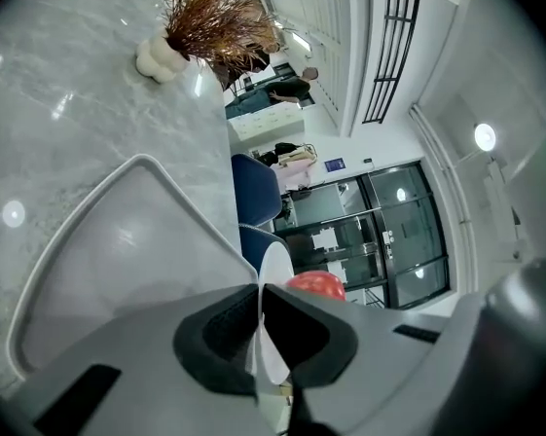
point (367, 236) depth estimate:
3.15 meters
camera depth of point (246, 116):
3.55 meters
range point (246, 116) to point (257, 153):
1.28 meters
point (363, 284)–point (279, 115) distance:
4.58 meters
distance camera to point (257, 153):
3.41 meters
